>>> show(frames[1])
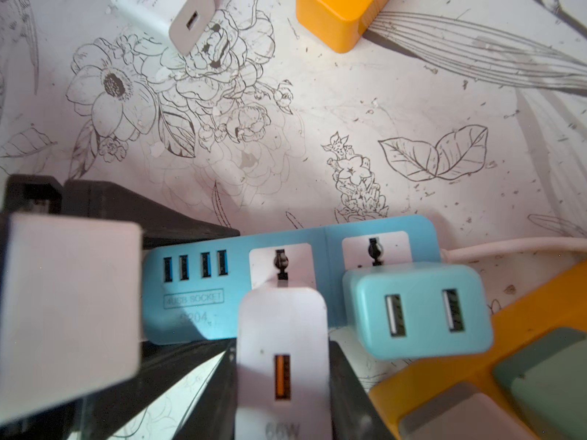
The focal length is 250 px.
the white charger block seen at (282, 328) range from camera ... 8 cm
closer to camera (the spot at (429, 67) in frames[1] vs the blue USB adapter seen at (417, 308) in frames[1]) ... the blue USB adapter seen at (417, 308) in frames[1]
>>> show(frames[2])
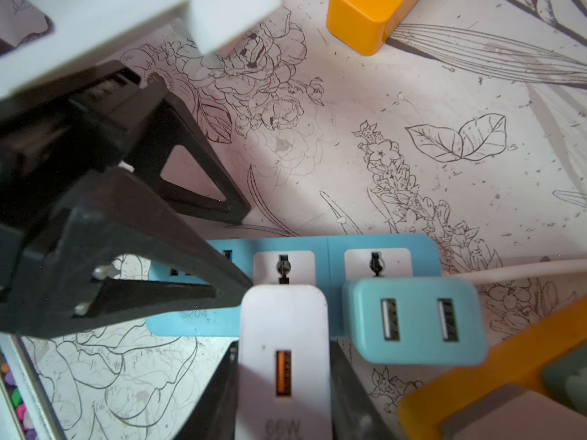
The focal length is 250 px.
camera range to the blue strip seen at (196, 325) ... 13 cm
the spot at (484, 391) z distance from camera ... 12 cm
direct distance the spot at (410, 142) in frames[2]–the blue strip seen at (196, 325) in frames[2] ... 18 cm
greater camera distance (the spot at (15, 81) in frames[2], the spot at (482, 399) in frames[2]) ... the spot at (482, 399) in frames[2]
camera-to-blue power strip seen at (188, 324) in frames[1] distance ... 12 cm
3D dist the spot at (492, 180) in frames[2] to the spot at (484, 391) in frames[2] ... 12 cm
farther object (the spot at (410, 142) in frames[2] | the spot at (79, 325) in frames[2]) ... the spot at (410, 142) in frames[2]
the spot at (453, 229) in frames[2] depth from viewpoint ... 16 cm
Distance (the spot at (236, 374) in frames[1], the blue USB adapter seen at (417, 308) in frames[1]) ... 6 cm
